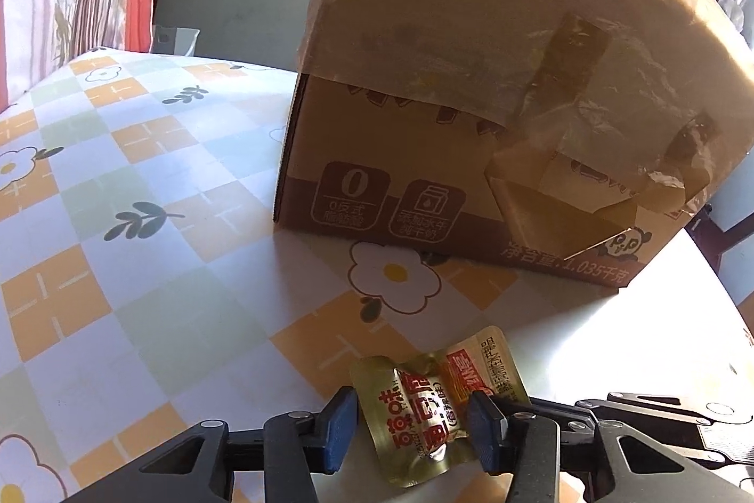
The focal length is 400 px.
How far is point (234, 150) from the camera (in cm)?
24.8
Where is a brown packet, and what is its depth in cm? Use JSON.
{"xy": [412, 404], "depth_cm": 16.1}
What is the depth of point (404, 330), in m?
0.208
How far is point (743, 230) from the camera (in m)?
1.042
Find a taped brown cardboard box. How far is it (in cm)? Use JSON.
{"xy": [545, 108], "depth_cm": 17.1}
